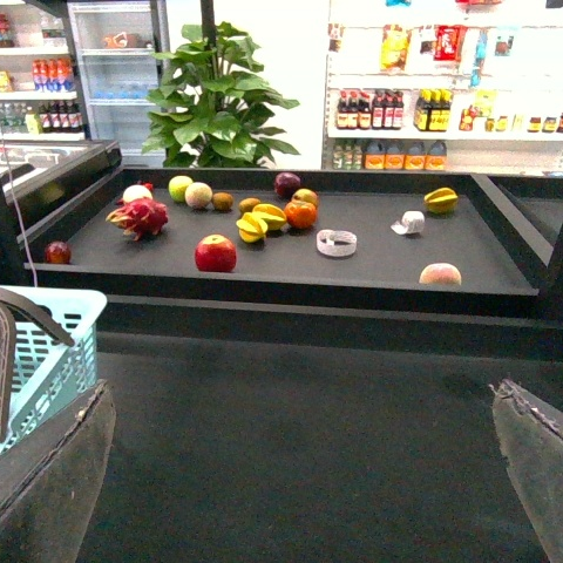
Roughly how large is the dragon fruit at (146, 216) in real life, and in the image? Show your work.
Actual size ≈ 13.5 cm
Edges: (117, 226), (165, 210)
Apparent size = √((165 - 117)² + (226 - 210)²) = 51 px
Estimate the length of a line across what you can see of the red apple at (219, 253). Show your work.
Actual size ≈ 9.2 cm
Edges: (195, 253), (236, 253)
Apparent size = 236 - 195 = 41 px
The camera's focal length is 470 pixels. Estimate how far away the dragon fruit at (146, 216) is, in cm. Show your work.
Depth = focal length × actual size / apparent size = 470 × 13.5 / 51 = 124.4 cm
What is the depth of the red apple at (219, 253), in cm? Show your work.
Depth = focal length × actual size / apparent size = 470 × 9.2 / 41 = 105.5 cm
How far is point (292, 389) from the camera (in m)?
0.74
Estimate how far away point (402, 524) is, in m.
0.55
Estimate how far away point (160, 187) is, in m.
1.59
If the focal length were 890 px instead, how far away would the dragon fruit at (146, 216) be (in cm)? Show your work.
Depth = focal length × actual size / apparent size = 890 × 13.5 / 51 = 235.6 cm
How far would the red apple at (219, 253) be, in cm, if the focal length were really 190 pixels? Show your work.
Depth = focal length × actual size / apparent size = 190 × 9.2 / 41 = 42.6 cm
